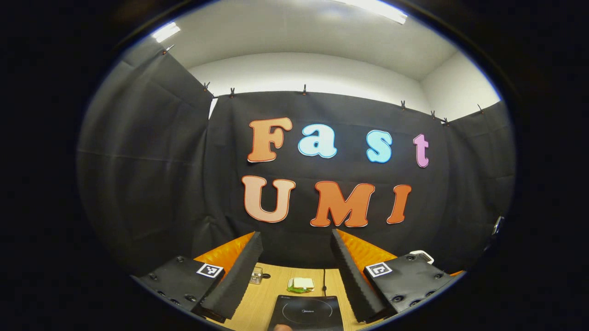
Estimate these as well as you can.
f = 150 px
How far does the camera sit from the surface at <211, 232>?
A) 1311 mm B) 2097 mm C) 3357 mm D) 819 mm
D
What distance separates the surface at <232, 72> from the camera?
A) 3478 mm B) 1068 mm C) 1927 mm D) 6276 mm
B
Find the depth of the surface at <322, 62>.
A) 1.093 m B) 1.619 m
A
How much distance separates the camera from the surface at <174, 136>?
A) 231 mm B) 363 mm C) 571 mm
C
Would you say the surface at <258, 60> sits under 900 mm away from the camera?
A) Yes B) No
B
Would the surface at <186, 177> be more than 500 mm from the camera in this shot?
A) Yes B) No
A
